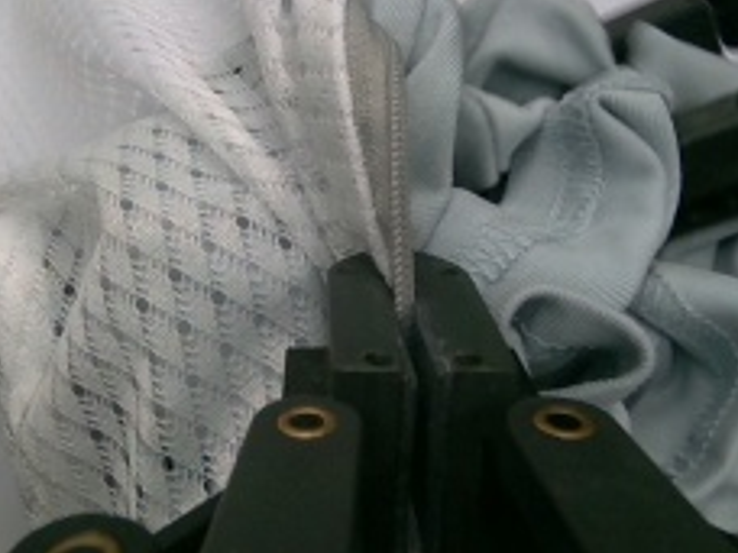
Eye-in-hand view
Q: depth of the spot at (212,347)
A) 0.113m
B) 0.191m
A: A
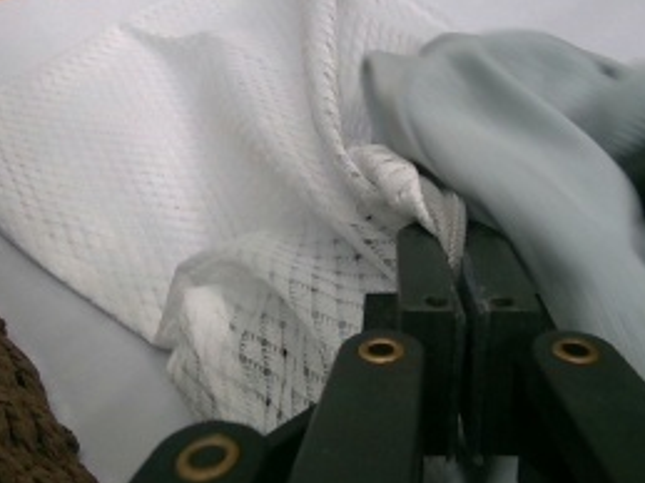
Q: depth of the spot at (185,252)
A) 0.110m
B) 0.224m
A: B
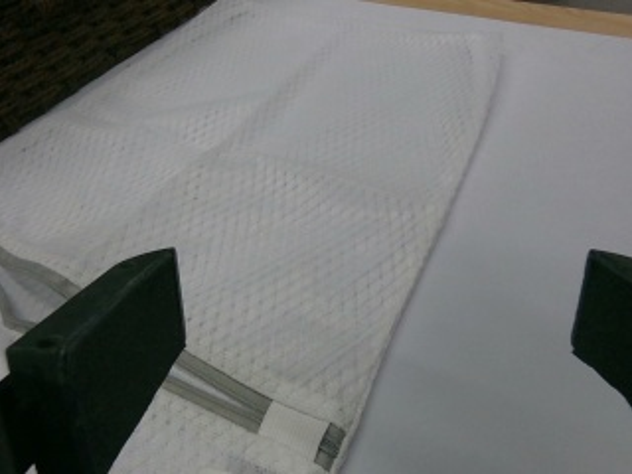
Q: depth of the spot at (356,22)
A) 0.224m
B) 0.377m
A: B
